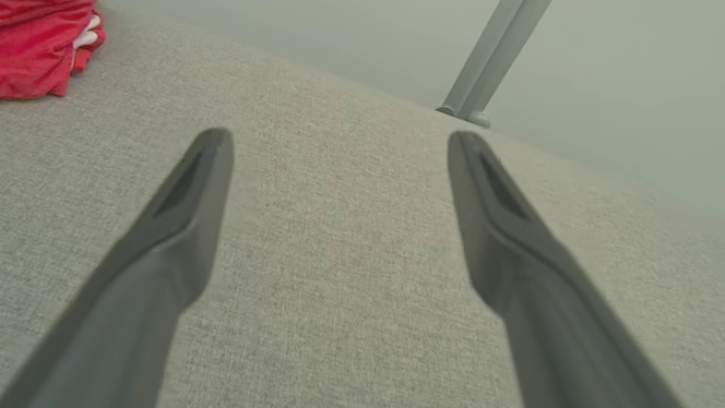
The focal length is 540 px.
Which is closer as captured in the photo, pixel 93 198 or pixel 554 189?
pixel 93 198

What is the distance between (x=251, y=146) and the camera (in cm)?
33.7

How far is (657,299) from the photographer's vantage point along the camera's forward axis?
39.2cm

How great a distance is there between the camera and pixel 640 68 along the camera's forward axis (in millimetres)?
805

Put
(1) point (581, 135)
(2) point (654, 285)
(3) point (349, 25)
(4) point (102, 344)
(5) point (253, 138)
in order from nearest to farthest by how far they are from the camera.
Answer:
1. (4) point (102, 344)
2. (5) point (253, 138)
3. (2) point (654, 285)
4. (3) point (349, 25)
5. (1) point (581, 135)

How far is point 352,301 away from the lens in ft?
0.924

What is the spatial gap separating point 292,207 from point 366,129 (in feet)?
0.420

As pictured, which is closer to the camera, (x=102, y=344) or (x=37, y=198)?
(x=102, y=344)

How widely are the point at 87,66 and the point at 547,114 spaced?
0.712m

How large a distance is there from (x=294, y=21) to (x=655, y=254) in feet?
1.752

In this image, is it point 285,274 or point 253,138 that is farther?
point 253,138

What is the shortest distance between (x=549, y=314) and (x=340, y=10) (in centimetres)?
71.8

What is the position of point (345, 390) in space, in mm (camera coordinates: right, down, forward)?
(-7, 80, 247)

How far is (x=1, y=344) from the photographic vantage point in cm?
20.1

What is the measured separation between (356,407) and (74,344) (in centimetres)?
19.6

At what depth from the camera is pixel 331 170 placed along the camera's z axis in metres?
0.353

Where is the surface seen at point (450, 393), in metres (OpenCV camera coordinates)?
(0.041, 0.087, 0.268)

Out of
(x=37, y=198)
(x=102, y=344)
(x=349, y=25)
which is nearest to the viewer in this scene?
(x=102, y=344)

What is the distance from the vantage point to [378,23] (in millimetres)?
741

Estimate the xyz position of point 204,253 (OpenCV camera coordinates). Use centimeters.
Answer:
(-2.5, 0.8, 8.6)

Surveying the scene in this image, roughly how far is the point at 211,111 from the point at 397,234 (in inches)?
5.82

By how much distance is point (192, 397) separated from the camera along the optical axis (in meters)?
0.219

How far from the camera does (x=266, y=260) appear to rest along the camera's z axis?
0.279 meters
